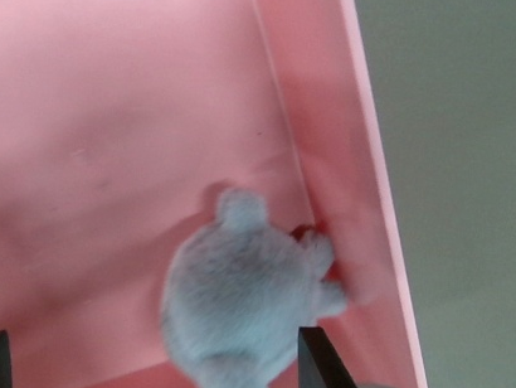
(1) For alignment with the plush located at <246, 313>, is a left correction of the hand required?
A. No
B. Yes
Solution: A
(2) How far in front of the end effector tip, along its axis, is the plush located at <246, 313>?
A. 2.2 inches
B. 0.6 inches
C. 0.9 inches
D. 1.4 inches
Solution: A
